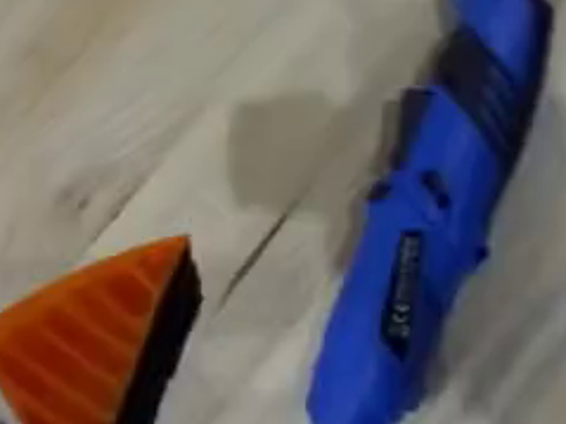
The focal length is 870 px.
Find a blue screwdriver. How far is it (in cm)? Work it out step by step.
Position in the image: (465, 114)
Endpoints: (369, 222), (481, 260)
Size in the image = sqrt((481 - 369)^2 + (260 - 222)^2) = 118 px
Physical size: about 5.1 cm
Depth = focal length * physical size / size in the image = 870 * 5.1 / 118 = 37.6 cm
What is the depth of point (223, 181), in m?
0.392
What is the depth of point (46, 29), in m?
0.388
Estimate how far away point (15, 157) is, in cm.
39.1
